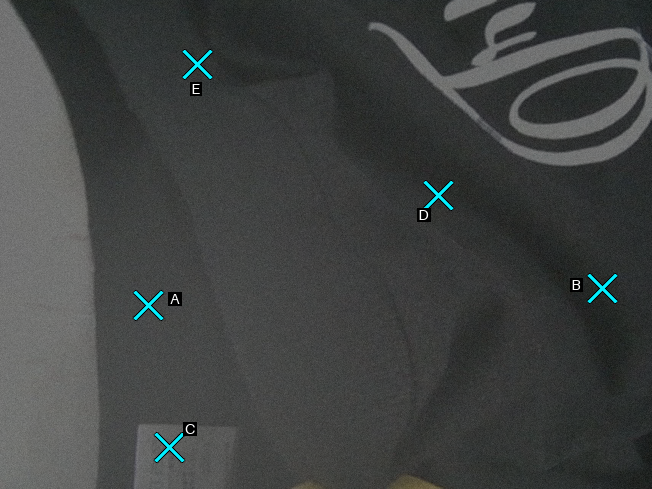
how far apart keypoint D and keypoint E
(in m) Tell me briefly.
About 0.064 meters.
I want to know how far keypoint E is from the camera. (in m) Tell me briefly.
The depth is 0.139 meters.
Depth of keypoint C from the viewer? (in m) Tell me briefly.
Roughly 0.128 meters from the viewpoint.
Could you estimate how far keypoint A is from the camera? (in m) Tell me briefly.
Somewhere near 0.136 meters.
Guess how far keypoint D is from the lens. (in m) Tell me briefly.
Maybe 0.149 meters.
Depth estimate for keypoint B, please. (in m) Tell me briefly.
Roughly 0.150 meters.
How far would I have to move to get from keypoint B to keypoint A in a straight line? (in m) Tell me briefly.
It comes to 0.112 meters.
